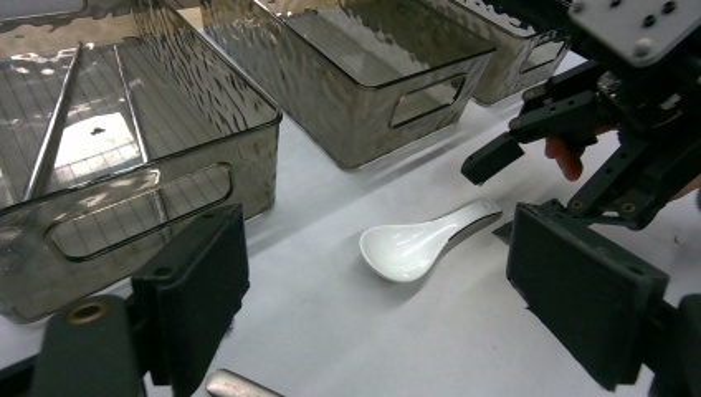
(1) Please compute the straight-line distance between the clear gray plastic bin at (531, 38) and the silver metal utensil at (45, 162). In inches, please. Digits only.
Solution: 16.0
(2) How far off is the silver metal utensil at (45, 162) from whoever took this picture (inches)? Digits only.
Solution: 9.4
